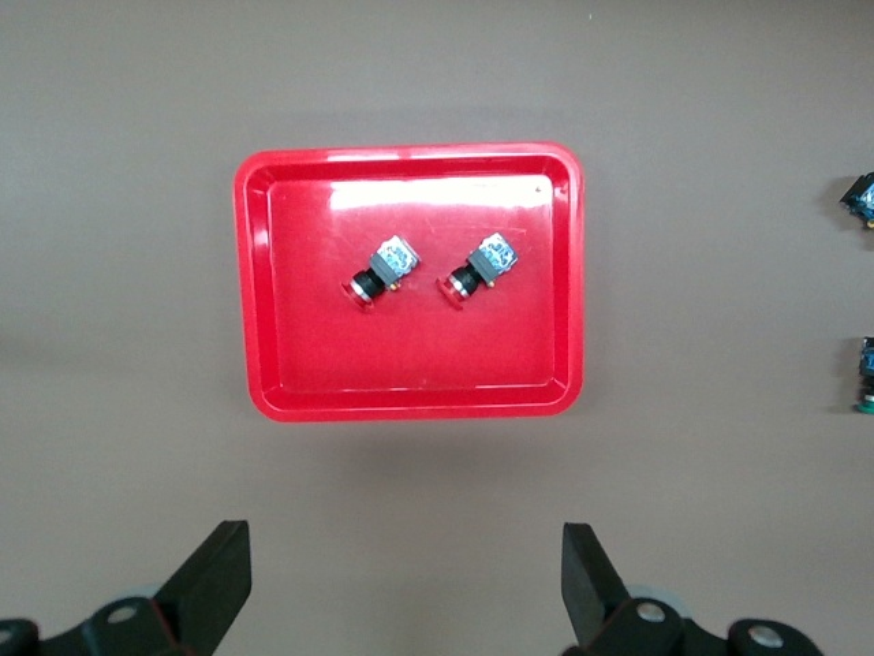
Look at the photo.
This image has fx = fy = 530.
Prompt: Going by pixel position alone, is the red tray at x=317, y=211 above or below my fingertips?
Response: above

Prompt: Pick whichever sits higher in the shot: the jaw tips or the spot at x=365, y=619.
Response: the jaw tips

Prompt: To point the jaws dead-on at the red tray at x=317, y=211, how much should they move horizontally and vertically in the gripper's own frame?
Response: left 11.4 centimetres, then up 15.2 centimetres

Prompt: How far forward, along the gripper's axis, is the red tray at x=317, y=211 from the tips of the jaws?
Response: 37.9 centimetres

